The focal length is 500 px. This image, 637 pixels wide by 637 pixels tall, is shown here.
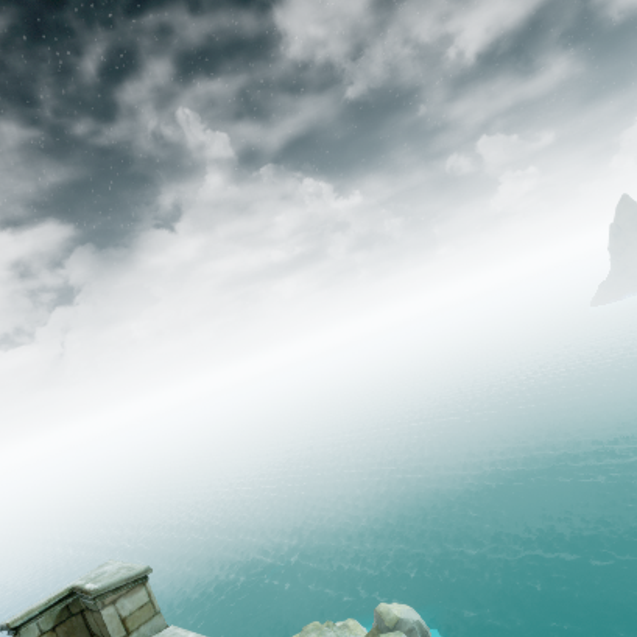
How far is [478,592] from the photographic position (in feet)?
148

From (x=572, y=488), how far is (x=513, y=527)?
1318 centimetres

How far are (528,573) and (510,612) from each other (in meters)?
5.26

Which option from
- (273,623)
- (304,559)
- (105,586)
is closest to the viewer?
(105,586)

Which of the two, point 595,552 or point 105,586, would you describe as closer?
point 105,586

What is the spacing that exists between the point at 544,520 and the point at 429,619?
24309 millimetres

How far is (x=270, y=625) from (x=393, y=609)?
34.1 meters

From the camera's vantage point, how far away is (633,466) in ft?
223

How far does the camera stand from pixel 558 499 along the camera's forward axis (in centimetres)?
6607

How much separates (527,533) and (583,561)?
1367 cm

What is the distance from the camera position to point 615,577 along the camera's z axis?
40413 millimetres

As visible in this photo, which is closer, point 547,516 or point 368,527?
point 547,516

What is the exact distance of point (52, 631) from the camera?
215 inches

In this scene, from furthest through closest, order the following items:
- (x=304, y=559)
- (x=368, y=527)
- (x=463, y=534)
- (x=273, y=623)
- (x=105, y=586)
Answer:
(x=368, y=527) → (x=304, y=559) → (x=463, y=534) → (x=273, y=623) → (x=105, y=586)

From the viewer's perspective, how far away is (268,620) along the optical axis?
59.3 meters

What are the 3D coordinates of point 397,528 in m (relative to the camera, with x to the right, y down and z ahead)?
(12.40, 32.92, 72.73)

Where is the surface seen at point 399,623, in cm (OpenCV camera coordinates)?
(544, 2055, 3070)

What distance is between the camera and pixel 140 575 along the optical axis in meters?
5.66

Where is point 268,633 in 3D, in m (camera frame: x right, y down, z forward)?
(-5.93, 38.35, 56.53)

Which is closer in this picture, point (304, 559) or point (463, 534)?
point (463, 534)

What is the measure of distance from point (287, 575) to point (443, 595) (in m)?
26.8

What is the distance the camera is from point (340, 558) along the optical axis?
2713 inches

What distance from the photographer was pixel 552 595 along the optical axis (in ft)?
136
